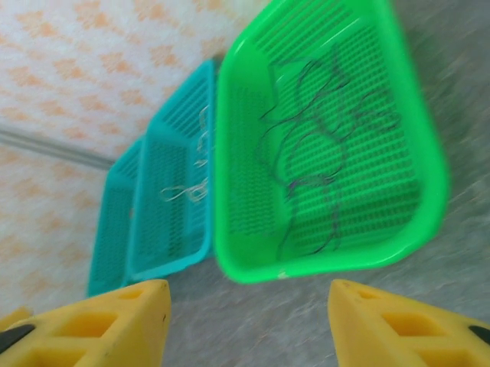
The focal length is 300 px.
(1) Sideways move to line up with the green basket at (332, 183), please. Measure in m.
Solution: 0.105 metres to the right
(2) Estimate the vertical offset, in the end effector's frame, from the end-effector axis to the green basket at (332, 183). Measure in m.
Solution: 0.095 metres down
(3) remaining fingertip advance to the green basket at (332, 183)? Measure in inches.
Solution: 10.5 inches
